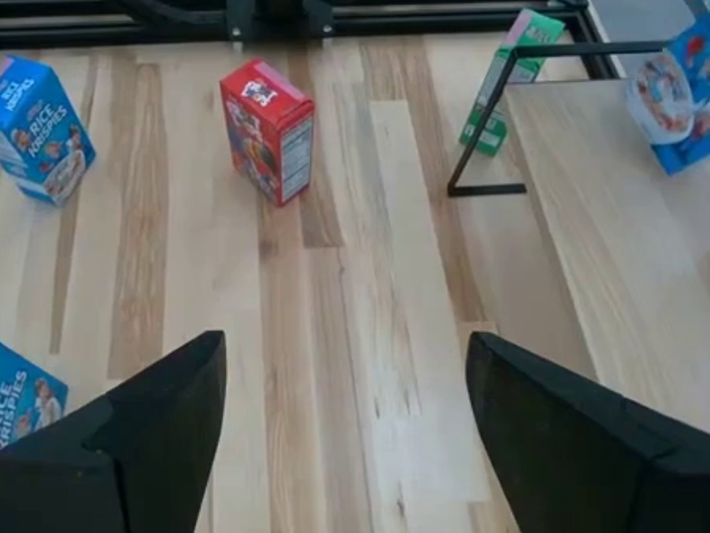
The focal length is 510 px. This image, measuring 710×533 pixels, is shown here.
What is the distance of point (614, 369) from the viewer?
1.047ft

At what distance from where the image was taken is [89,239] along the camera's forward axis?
0.48 metres

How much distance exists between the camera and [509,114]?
0.40 m

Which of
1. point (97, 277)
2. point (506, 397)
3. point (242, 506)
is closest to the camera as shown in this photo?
point (506, 397)

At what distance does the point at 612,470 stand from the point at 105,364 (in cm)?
44.2

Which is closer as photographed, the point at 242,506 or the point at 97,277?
the point at 242,506

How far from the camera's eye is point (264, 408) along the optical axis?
42.7 cm

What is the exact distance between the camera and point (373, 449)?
423 millimetres

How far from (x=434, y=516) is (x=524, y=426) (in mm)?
364

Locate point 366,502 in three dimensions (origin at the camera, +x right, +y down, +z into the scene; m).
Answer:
(0.008, 0.186, 0.405)

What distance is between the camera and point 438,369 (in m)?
0.46

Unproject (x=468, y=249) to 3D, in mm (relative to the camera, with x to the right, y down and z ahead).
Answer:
(111, -17, 520)

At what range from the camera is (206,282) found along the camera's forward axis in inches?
18.52

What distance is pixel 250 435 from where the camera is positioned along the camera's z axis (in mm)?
416

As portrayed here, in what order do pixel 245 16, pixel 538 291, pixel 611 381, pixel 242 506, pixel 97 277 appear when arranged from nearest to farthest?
pixel 611 381, pixel 242 506, pixel 97 277, pixel 538 291, pixel 245 16

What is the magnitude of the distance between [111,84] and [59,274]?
9.63 inches

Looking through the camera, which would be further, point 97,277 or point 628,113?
point 97,277

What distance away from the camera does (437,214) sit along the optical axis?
0.53m

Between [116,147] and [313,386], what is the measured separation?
332 millimetres

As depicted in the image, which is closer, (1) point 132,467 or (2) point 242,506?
(1) point 132,467

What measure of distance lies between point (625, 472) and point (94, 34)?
69.0 cm

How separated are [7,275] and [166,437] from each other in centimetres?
48.6

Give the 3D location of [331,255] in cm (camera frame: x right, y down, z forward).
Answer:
(-2.4, -1.1, 49.9)
